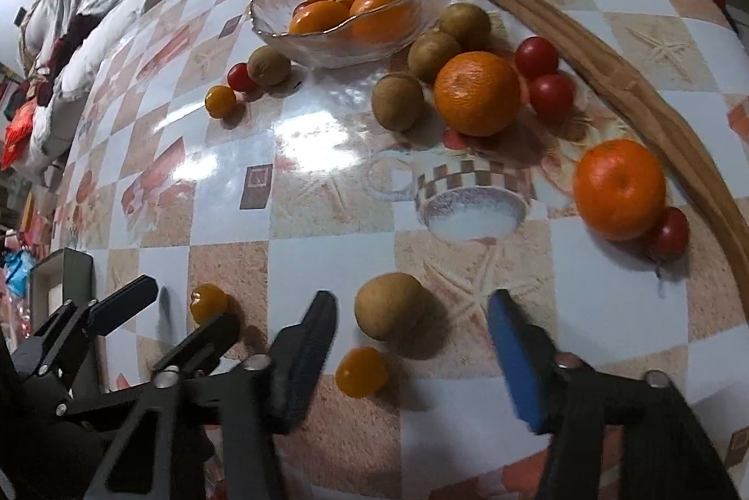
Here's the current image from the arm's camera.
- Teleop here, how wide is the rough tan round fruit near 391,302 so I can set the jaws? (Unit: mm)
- 28 mm.
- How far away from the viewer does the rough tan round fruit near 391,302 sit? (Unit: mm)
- 114 mm.
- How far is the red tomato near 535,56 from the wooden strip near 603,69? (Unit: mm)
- 37 mm.
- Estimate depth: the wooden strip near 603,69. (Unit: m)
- 0.128 m.
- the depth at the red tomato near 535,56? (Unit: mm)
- 129 mm.
